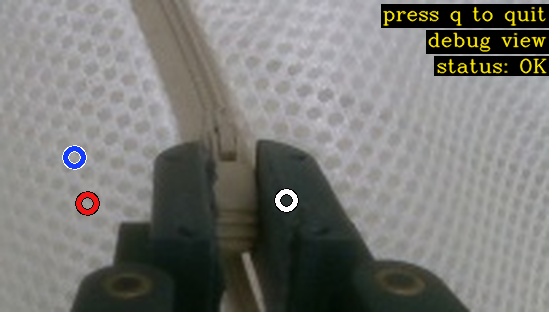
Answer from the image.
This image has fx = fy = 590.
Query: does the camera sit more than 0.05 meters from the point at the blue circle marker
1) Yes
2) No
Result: 1
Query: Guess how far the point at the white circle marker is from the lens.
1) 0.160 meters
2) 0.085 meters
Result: 2
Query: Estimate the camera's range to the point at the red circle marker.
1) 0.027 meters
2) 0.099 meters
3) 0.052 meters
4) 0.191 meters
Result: 2
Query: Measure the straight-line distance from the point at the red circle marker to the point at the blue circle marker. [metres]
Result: 0.009 meters.
